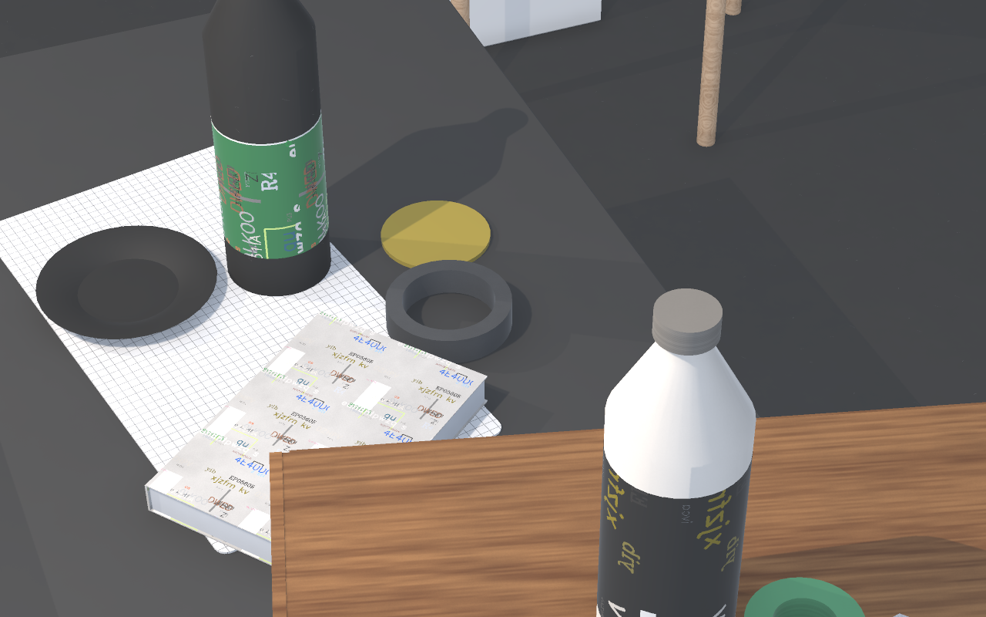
What is the depth value of the book located at x=309, y=409?
[A] 5.2 ft
[B] 2.4 ft
[A]
Judging from the image, how far is the coaster located at x=434, y=233 from the book located at x=309, y=409?
[A] 0.5 ft
[B] 0.2 ft
[C] 0.9 ft
[C]
What's the z-distance of the plate located at x=126, y=282 from the camera?
[A] 9.1 ft
[B] 2.3 ft
[C] 3.6 ft
[D] 5.7 ft
[D]
Tell me if the coaster located at x=434, y=233 is nearer to the camera than 4 ft.
[A] Yes
[B] No
[B]
How far away from the viewer does the surface at x=26, y=311 sit?
[A] 16.5 ft
[B] 3.3 ft
[C] 9.7 ft
[D] 5.7 ft
[D]
Relative to the camera, is the surface at x=170, y=310 nearer than the surface at x=728, y=99?
[A] No
[B] Yes
[B]
What's the camera depth reading for the surface at x=435, y=284?
[A] 5.7 ft
[B] 2.7 ft
[A]
